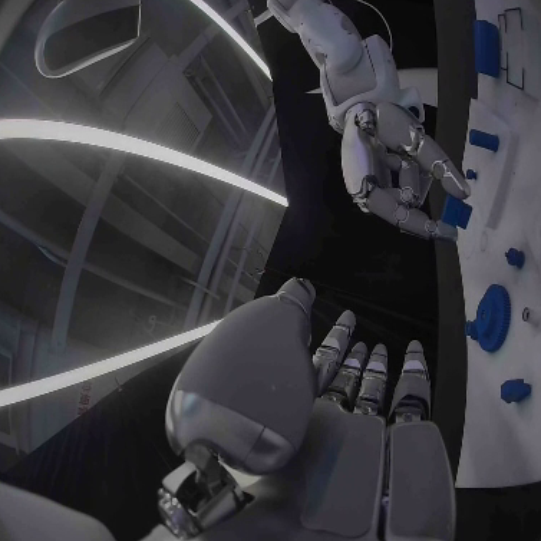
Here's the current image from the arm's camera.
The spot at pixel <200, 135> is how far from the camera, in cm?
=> 227.8 centimeters
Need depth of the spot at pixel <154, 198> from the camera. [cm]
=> 196.0 centimeters
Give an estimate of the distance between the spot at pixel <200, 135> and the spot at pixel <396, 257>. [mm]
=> 2525 millimeters
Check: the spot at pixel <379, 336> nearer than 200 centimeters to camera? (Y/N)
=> Y
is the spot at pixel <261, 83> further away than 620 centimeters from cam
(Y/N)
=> N
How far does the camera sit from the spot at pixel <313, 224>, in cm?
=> 158.9 centimeters
